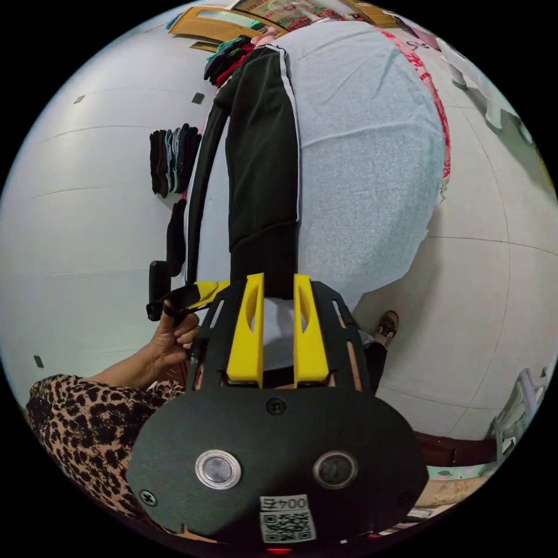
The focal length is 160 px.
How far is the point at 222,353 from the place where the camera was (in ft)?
0.217

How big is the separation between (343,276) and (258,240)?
11.0cm

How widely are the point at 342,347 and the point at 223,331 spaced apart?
0.059 metres

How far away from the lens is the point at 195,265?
53.4 centimetres

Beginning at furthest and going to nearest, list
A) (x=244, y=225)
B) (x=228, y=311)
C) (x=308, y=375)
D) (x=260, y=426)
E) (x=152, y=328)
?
1. (x=152, y=328)
2. (x=244, y=225)
3. (x=228, y=311)
4. (x=308, y=375)
5. (x=260, y=426)

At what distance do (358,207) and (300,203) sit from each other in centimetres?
6.5

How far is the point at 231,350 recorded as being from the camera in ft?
0.222

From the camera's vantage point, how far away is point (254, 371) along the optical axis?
6.0 cm

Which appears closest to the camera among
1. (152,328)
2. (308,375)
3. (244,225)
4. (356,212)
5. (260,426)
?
(260,426)

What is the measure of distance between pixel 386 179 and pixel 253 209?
0.525 feet

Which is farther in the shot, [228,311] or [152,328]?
[152,328]

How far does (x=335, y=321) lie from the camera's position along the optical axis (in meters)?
0.082

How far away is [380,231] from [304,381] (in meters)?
0.118

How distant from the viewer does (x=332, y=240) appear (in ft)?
0.467

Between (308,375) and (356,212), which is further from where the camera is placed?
(356,212)

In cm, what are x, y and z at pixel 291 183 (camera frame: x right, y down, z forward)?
(1.2, -11.1, 16.1)

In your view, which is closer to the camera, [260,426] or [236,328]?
[260,426]

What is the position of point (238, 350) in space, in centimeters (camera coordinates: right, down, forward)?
(-1.9, 3.0, 6.8)

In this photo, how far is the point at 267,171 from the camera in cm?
17.7

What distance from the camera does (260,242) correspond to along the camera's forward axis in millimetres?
191

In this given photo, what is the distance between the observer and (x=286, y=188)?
0.163 m

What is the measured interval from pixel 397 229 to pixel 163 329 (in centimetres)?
31.6

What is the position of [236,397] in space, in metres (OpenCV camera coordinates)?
(-0.015, 0.039, 0.046)
